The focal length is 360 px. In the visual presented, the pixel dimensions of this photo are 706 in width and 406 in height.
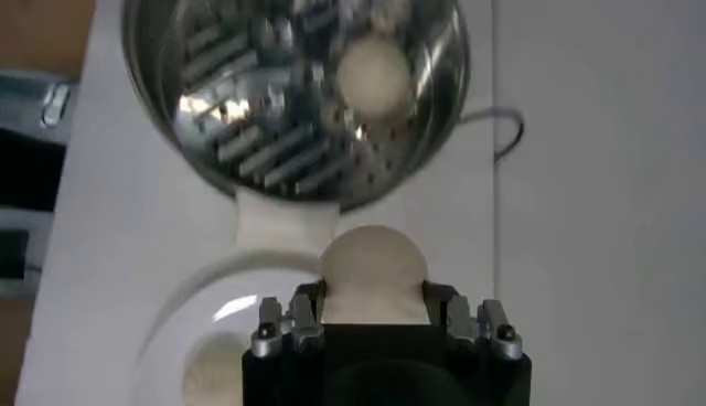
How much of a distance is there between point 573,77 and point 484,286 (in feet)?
1.37

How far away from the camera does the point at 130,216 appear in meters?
0.47

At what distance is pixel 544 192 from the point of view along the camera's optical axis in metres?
0.60

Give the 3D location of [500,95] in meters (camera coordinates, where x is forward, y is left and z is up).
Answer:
(0.611, -0.243, 0.185)

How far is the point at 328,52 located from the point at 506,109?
13.97 inches

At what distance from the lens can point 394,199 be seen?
545mm

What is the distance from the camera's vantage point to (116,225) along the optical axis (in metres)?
0.47

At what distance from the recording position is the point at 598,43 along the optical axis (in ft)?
2.21

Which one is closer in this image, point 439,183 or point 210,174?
point 210,174

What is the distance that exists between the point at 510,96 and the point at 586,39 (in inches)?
8.45

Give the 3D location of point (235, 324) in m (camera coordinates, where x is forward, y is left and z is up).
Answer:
(0.455, 0.154, -0.152)

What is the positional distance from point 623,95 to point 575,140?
0.488 ft

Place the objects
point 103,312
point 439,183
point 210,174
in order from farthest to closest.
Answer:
point 439,183, point 103,312, point 210,174

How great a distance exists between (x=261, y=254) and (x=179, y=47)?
26.5cm

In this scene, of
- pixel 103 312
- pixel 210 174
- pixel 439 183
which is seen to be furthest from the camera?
pixel 439 183

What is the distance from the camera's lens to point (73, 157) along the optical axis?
0.47 meters

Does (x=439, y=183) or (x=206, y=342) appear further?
(x=439, y=183)

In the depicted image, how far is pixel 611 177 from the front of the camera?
2.061 feet

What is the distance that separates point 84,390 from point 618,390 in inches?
29.58

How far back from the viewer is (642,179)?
63.8cm

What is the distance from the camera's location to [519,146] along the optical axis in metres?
0.60

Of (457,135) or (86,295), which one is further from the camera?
(457,135)

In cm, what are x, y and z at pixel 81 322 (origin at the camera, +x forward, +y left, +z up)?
(43.9, 33.9, -14.5)
